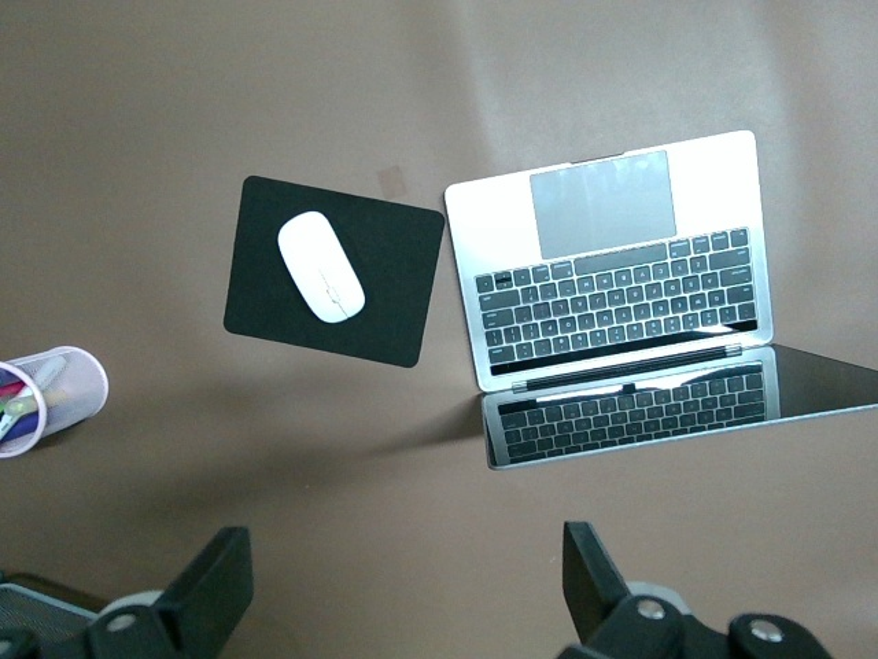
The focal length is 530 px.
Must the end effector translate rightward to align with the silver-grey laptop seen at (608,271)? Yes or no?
Yes

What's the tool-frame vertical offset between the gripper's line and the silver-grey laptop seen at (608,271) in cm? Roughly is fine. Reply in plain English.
Move 9 cm up.

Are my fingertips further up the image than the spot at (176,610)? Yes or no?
Yes.

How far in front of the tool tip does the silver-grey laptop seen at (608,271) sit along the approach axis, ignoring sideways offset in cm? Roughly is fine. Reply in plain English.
The silver-grey laptop seen at (608,271) is 37 cm ahead.

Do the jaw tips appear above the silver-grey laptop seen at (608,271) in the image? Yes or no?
No.

